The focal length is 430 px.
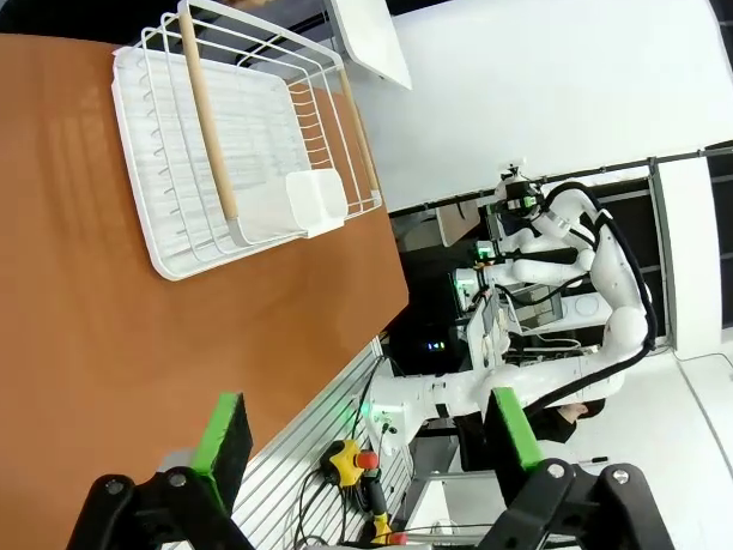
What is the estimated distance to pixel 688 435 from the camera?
2.406 metres

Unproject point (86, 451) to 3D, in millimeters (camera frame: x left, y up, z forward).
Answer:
(274, -172, 340)

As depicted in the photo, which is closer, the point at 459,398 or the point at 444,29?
the point at 459,398

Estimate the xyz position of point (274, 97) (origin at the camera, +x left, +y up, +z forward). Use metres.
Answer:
(0.171, 0.333, 0.759)

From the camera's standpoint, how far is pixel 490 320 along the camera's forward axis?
2.457m

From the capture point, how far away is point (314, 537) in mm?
754

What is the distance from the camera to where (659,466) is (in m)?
2.242

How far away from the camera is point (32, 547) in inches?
9.81

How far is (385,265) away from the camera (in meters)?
1.100

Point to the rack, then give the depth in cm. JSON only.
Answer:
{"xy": [173, 266], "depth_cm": 49.5}

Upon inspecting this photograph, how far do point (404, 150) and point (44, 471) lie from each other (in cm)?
163.1

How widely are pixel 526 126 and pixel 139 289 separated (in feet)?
4.936

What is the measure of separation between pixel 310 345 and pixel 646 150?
1.470m

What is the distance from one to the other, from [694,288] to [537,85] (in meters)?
3.275

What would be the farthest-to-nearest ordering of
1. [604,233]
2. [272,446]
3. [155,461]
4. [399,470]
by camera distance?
[399,470] → [604,233] → [272,446] → [155,461]

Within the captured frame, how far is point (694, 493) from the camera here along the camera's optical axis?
1.880 meters

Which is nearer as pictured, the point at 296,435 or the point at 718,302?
the point at 296,435

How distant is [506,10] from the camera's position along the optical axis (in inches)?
55.43
